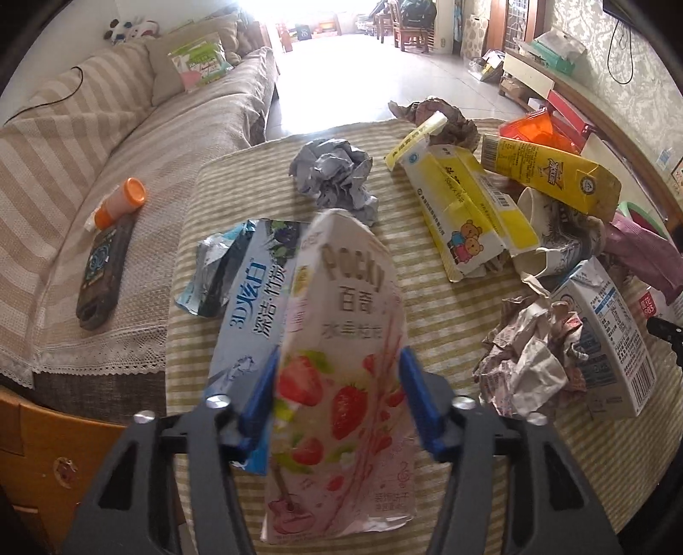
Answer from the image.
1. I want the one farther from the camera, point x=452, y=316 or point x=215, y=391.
point x=452, y=316
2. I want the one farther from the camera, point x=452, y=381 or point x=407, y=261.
point x=407, y=261
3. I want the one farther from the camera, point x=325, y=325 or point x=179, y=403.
point x=179, y=403
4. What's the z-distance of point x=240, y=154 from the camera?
approx. 270 millimeters
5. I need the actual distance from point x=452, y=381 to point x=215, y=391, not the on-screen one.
approx. 135 millimeters
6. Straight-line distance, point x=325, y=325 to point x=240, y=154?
approx. 274 millimeters
